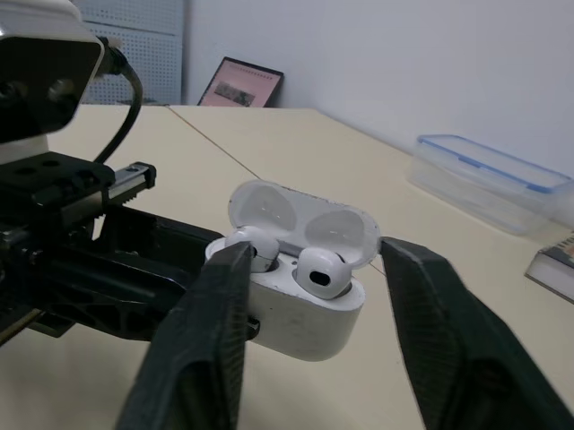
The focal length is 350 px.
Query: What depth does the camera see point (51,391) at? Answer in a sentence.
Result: From where the picture was taken, point (51,391) is about 19.4 centimeters away.
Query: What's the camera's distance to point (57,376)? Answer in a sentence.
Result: The camera's distance to point (57,376) comes out to 20.2 centimeters.
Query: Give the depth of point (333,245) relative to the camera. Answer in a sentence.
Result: The estimated depth of point (333,245) from the camera is 10.8 centimeters.
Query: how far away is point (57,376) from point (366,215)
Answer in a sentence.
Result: In the real scene, point (366,215) and point (57,376) are separated by 20.8 centimeters, point to point.
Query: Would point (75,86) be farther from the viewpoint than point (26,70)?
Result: Yes
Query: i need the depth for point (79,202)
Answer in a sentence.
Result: The picture puts point (79,202) at a depth of 12.1 centimeters.
